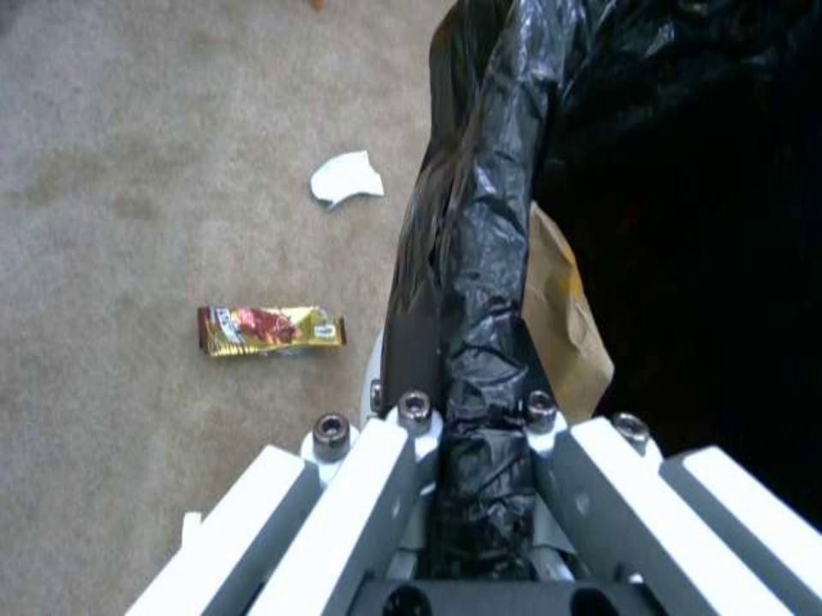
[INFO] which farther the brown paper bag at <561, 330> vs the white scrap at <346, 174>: The white scrap
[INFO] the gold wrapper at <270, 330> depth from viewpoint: 58.4 centimetres
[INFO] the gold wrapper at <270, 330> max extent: 19.5 centimetres
